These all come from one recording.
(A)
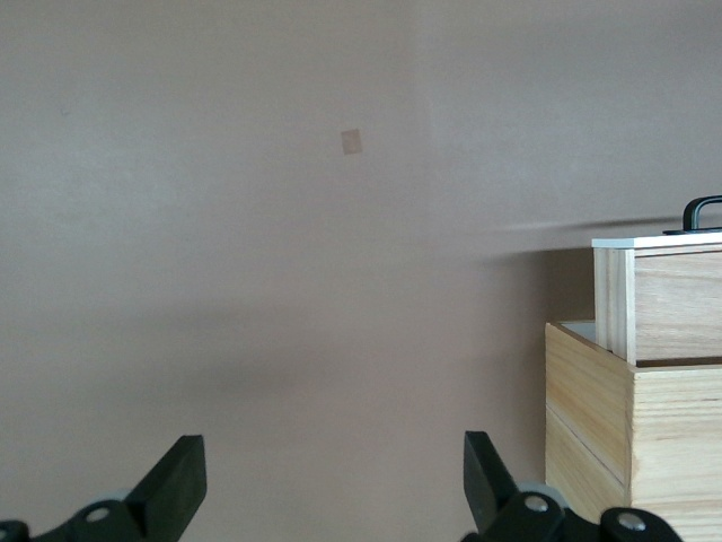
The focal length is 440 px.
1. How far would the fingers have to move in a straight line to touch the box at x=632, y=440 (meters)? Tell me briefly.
That's about 0.346 m.
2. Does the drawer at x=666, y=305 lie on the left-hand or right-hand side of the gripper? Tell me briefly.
That's right.
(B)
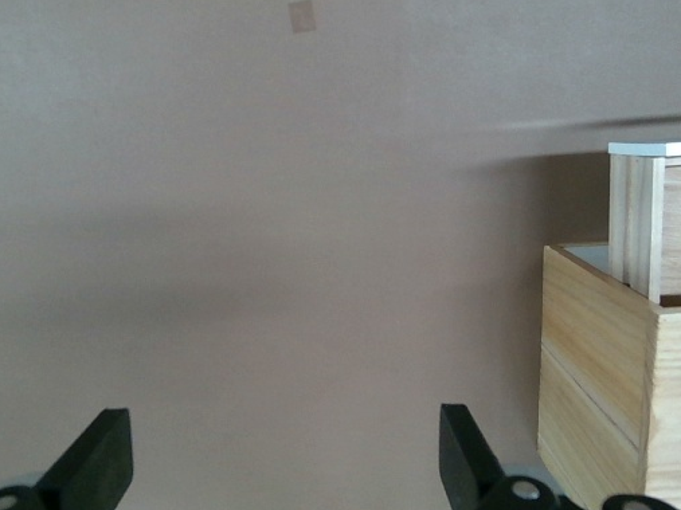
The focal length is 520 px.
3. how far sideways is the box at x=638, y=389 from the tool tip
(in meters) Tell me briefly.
Around 0.247 m right.
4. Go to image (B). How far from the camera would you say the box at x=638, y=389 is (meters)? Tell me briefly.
The depth is 0.386 m.
